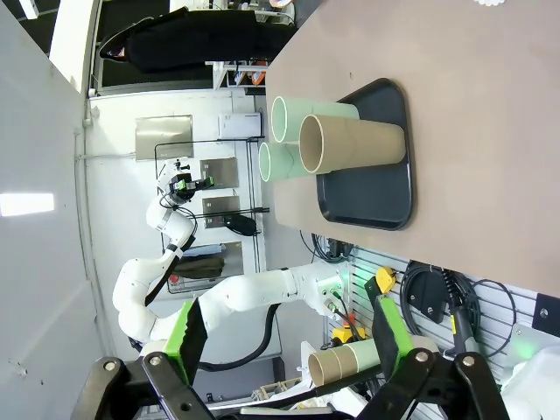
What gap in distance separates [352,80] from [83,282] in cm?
388.9

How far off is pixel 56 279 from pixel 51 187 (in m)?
0.925

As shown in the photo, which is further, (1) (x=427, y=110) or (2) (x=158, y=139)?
(2) (x=158, y=139)

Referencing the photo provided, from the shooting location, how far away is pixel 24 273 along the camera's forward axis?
193.2 cm

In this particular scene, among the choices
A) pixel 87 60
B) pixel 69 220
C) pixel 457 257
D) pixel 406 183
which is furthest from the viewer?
pixel 87 60

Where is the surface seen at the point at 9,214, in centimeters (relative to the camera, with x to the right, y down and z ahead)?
(-208.8, -2.6, 176.2)

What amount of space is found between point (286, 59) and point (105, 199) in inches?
146.17

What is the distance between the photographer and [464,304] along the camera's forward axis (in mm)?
531

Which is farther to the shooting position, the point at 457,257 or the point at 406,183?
the point at 406,183

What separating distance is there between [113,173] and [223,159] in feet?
5.050

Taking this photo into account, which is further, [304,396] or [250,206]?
[250,206]

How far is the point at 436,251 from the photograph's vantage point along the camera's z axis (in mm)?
444

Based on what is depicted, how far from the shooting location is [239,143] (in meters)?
4.372

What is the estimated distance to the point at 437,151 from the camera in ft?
1.378

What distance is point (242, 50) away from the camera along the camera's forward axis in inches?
86.92

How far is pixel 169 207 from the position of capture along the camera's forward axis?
1049mm

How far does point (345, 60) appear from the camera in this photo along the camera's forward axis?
0.614 meters

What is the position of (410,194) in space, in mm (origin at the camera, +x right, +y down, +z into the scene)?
(198, -37, 472)

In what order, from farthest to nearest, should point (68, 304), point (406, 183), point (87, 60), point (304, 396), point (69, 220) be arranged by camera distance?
1. point (87, 60)
2. point (69, 220)
3. point (68, 304)
4. point (304, 396)
5. point (406, 183)

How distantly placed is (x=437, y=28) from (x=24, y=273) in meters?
2.886

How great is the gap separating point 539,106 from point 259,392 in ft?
12.201

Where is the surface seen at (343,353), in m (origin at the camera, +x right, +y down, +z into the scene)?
(0.136, 0.314, 0.683)

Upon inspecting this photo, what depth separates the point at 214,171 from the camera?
13.980ft
